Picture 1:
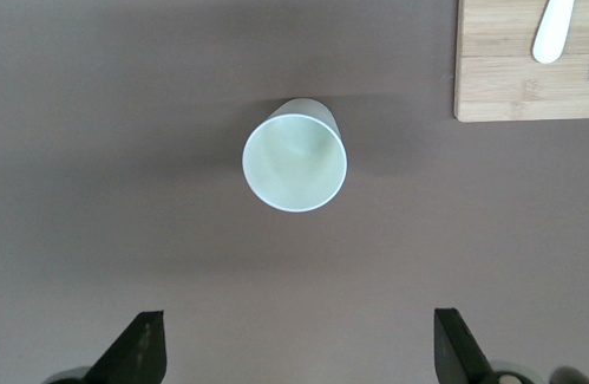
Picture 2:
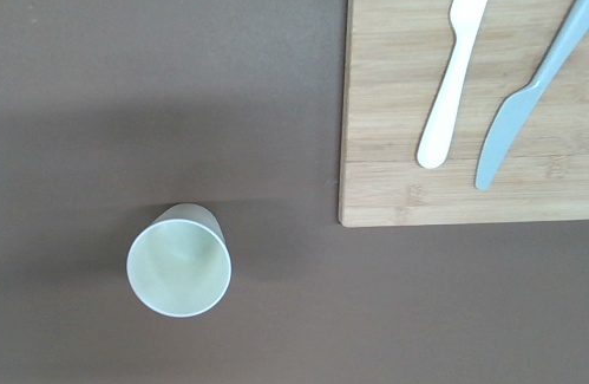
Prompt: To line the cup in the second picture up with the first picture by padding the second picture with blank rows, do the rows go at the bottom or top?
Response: bottom

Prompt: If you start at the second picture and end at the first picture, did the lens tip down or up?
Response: down

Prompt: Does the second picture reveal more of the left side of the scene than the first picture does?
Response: no

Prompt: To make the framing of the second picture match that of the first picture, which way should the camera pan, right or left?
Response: left

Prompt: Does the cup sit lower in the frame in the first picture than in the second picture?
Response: no

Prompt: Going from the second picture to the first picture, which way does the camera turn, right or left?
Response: left

